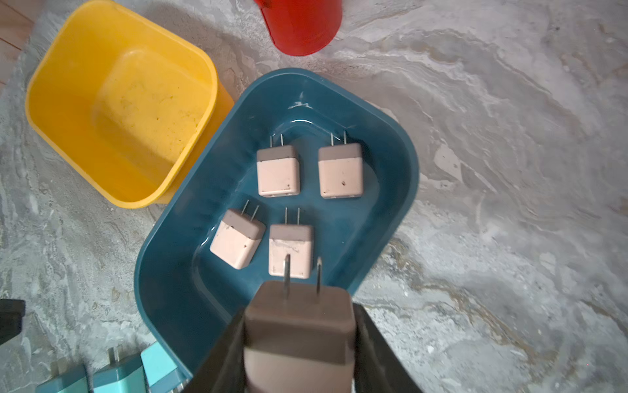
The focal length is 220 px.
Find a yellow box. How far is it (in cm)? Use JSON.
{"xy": [43, 112], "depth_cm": 26.9}
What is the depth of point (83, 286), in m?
0.29
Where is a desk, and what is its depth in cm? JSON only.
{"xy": [510, 169], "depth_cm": 20.0}
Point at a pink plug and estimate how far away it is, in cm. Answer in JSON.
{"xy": [299, 316], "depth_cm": 7.5}
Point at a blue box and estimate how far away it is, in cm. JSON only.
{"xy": [164, 238], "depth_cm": 20.6}
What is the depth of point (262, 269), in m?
0.24
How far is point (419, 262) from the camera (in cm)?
20.6
